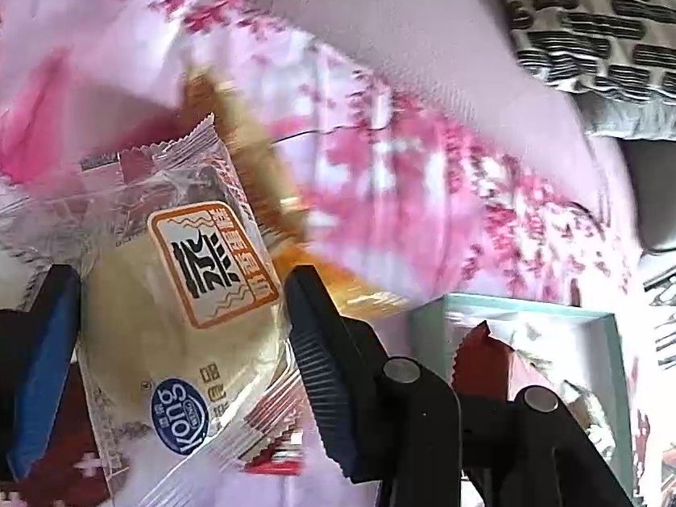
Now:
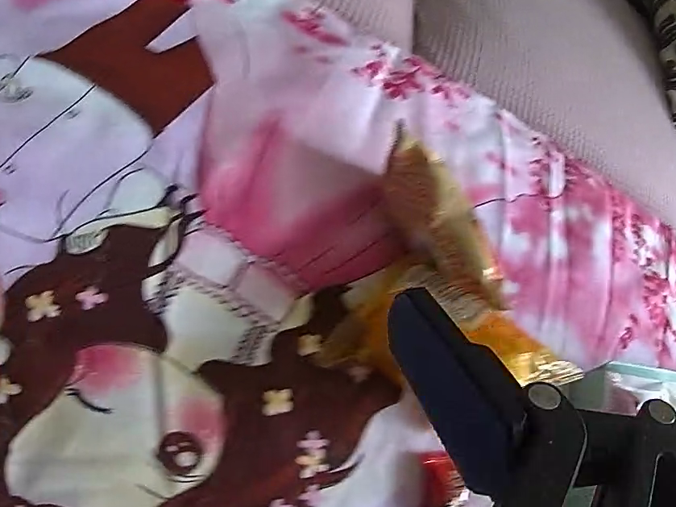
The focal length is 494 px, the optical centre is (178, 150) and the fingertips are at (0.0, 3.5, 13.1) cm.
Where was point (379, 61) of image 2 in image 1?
out of view
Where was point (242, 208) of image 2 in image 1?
[21, 150]
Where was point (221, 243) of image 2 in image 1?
[0, 187]
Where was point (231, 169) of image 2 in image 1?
[11, 111]
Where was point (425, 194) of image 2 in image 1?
[215, 124]
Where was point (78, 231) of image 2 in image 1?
out of view
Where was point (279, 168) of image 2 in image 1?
[62, 107]
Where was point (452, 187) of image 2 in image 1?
[246, 116]
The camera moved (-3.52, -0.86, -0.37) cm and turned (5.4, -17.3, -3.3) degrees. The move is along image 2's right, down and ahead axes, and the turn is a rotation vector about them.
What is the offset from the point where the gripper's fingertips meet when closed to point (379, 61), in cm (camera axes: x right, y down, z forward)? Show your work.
In image 1: out of view, so can't triangulate
Estimated depth ≈ 32.2 cm
Right of the camera ≈ 14.1 cm
Down from the camera ≈ -6.2 cm
Offset = (right, down, depth) − fingertips = (14.1, -6.2, 32.2) − (0.0, 3.5, 13.1) = (14.1, -9.7, 19.1) cm
Between the fingers? no
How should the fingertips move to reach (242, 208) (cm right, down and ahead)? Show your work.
In image 1: (21, 150)
Lens distortion: too large to triangulate
Estimated depth ≈ 23.9 cm
Right of the camera = (x − centre x) × depth / focal length = (242 − 178) × 23.9 / 494 = 3.1 cm
Down from the camera = (y − centre y) × depth / focal length = (208 − 150) × 23.9 / 494 = 2.8 cm
Offset = (right, down, depth) − fingertips = (3.1, 2.8, 23.9) − (0.0, 3.5, 13.1) = (3.1, -0.7, 10.8) cm
Between the fingers? no
